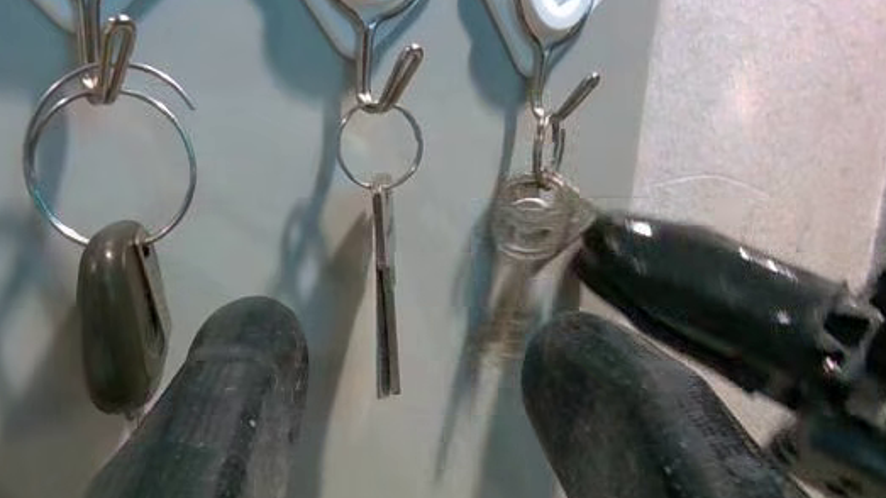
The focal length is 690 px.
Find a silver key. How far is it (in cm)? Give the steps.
Location: (380, 195)
Endpoints: (380, 175), (389, 393)
Size in the image = √((389 - 380)² + (393 - 175)²) = 218 px
Actual size ≈ 5.3 cm
Distance = focal length · actual size / size in the image = 690 · 5.3 / 218 = 16.8 cm
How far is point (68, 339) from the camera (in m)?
0.133
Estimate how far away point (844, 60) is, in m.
0.339
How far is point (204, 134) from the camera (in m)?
0.142
